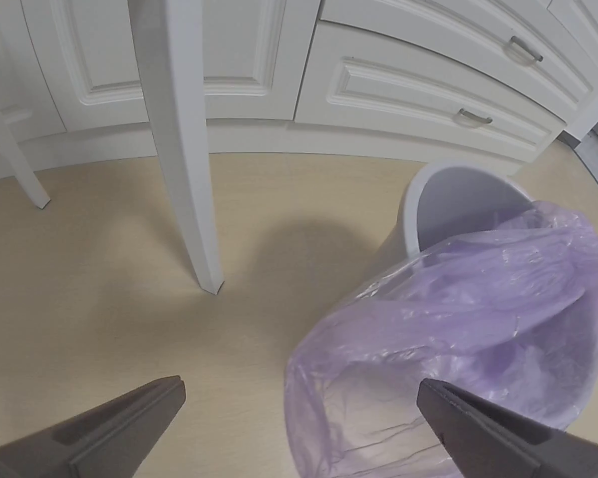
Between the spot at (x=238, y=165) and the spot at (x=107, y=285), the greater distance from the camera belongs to the spot at (x=238, y=165).
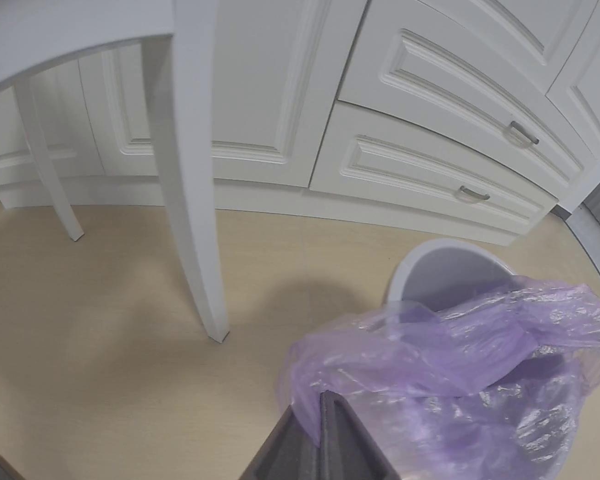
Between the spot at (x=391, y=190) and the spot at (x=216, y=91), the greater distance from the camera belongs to the spot at (x=391, y=190).
